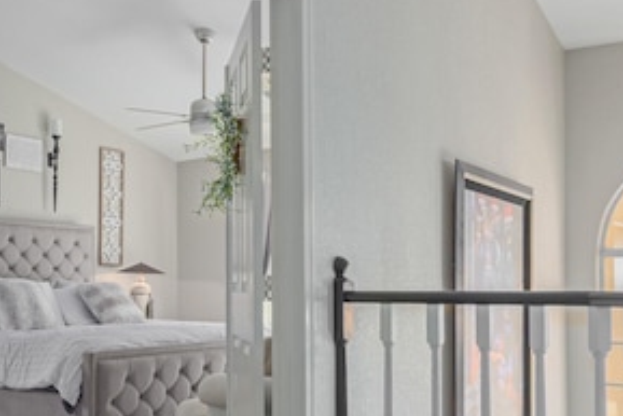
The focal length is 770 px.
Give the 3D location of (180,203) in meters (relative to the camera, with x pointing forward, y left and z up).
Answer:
(7.86, 1.36, 0.04)

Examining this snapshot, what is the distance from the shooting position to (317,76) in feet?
8.76

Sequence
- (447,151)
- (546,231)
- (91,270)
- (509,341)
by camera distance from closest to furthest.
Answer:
1. (447,151)
2. (509,341)
3. (546,231)
4. (91,270)

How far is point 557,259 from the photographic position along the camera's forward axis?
19.3ft

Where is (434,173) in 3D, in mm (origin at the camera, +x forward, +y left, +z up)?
(3655, -544, 148)

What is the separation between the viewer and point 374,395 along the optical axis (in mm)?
2927

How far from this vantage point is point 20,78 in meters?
6.35

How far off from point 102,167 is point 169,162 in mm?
927

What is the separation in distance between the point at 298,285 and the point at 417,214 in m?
1.08

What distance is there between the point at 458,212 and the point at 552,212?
85.9 inches

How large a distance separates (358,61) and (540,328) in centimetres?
120

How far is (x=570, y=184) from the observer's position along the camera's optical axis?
6077mm

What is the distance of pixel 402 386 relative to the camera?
3.28 meters

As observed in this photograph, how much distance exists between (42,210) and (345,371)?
455cm

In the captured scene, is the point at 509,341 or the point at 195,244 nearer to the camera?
the point at 509,341

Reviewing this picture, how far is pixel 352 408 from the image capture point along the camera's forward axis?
2.77 metres

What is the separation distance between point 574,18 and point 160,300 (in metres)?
4.39

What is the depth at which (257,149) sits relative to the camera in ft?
8.55

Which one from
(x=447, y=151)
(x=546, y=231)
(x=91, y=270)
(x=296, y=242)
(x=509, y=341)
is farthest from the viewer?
(x=91, y=270)

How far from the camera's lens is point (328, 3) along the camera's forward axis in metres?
2.78

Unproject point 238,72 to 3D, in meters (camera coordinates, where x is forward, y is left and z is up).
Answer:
(3.06, 0.29, 0.53)

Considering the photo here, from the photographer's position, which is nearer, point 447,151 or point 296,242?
point 296,242

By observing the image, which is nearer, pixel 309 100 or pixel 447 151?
pixel 309 100
